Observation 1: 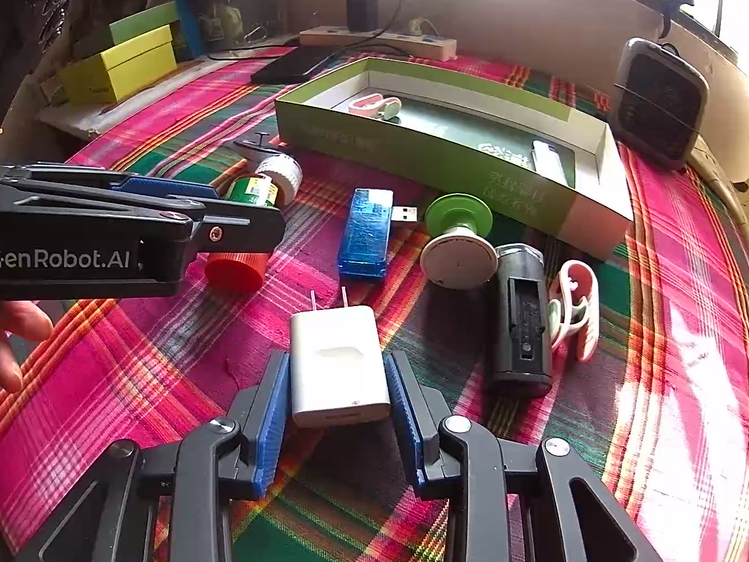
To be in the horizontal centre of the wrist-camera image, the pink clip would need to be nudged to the left.
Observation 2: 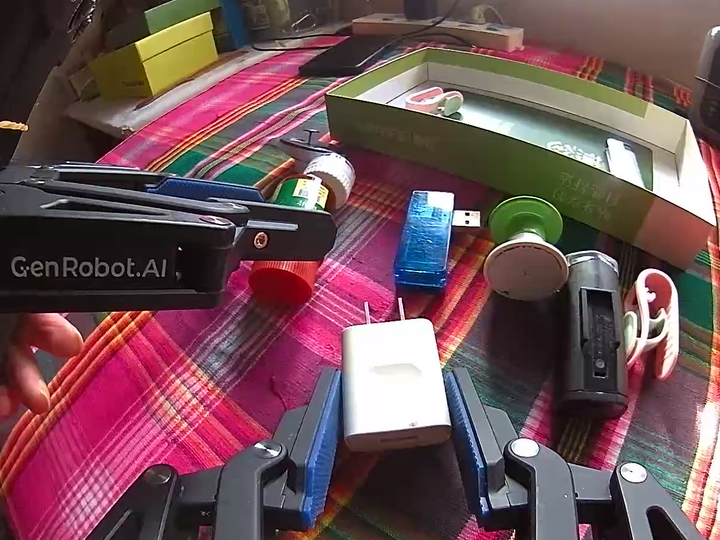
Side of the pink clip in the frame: right.
